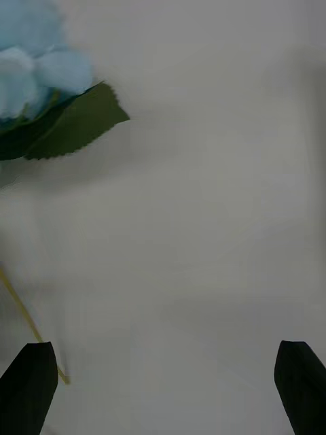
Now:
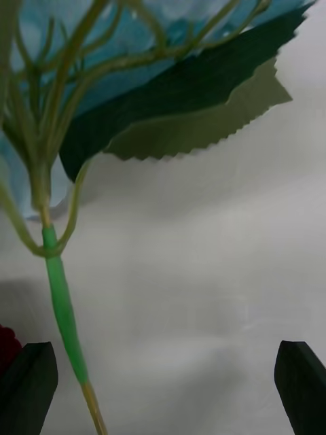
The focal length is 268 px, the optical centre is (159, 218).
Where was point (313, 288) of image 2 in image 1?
[149, 231]
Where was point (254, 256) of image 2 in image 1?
[112, 212]
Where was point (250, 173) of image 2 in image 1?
[108, 163]
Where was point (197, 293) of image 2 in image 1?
[79, 232]
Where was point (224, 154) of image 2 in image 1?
[91, 152]
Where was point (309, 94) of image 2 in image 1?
[145, 113]
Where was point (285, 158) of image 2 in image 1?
[130, 154]
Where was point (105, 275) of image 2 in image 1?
[27, 221]
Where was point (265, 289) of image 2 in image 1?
[120, 231]
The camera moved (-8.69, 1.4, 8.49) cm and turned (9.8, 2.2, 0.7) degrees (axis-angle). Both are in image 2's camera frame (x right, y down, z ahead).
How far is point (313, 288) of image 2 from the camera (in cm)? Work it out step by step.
Same point in image 1: (149, 231)
Lens distortion: small
Without the rotation = (149, 231) rotated by (-9.8, -2.2, -0.7) degrees = (139, 278)
Disparity in x = 139 - 313 = -174 px
Pixels from centre = 139 - 159 = -20 px
Depth = (focal length * move right - pixels from centre * move ahead) / disparity = (268 * (-8.69) - (-20) * 8.49) / (-174) = (-2328.92 - (-169.8)) / (-174) = -2159.12 / (-174) = 12.4 cm
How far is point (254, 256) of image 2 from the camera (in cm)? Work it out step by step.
Same point in image 1: (112, 212)
Lens distortion: small
Without the rotation = (112, 212) rotated by (-9.8, -2.2, -0.7) degrees = (101, 259)
Disparity in x = 101 - 254 = -153 px
Pixels from centre = 101 - 159 = -58 px
Depth = (focal length * move right - pixels from centre * move ahead) / disparity = (268 * (-8.69) - (-58) * 8.49) / (-153) = (-2328.92 - (-492.42)) / (-153) = -1836.5 / (-153) = 12.0 cm
